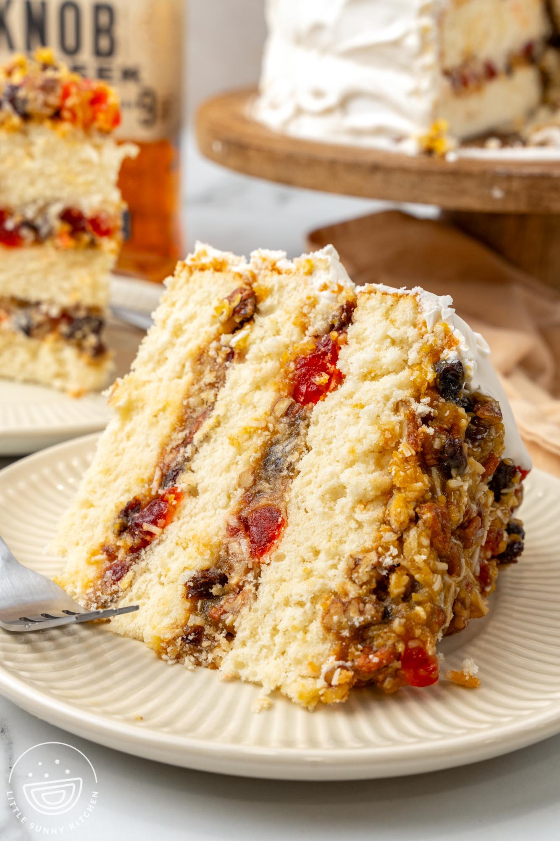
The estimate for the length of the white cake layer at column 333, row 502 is 4 inches.
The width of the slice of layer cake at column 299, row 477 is 5 inches.
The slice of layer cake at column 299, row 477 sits 14 inches from the camera.
